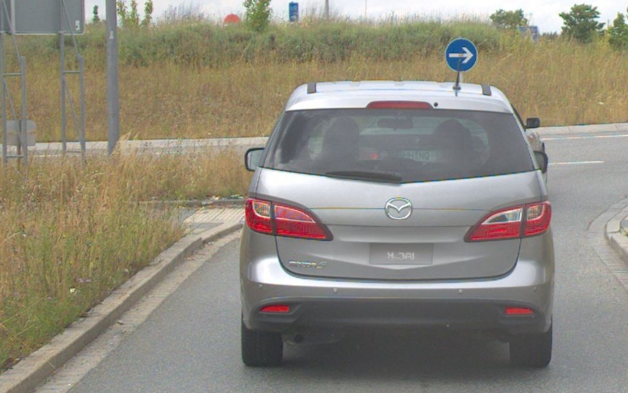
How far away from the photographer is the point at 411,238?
11.4 metres

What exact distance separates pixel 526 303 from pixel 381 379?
91 cm

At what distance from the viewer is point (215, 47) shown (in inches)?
1731

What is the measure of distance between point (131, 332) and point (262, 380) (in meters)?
2.45

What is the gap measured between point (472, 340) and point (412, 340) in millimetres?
334

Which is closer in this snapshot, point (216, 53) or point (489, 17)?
point (216, 53)

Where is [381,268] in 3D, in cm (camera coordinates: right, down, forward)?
(35, 37, 1145)

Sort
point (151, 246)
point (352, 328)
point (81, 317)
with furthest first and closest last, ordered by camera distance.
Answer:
point (151, 246)
point (81, 317)
point (352, 328)

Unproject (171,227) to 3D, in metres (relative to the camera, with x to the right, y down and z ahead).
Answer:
(-1.19, 0.25, 18.31)

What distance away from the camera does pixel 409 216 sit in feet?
37.4

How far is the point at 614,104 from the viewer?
3946cm

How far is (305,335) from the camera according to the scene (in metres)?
11.6

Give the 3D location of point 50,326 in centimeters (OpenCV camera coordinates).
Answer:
(-153, 75, 1285)

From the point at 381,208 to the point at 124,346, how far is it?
8.45 feet

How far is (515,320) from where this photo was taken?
11399 mm

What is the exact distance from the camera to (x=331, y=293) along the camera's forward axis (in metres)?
11.4

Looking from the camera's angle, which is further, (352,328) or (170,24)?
(170,24)

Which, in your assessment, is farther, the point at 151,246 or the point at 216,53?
the point at 216,53

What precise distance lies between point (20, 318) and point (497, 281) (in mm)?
2882

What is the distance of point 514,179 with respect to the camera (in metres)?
11.4

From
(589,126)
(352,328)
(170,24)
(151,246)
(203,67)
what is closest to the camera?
(352,328)

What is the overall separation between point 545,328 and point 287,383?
1389mm

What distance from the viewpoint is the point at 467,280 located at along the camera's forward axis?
11.4 meters
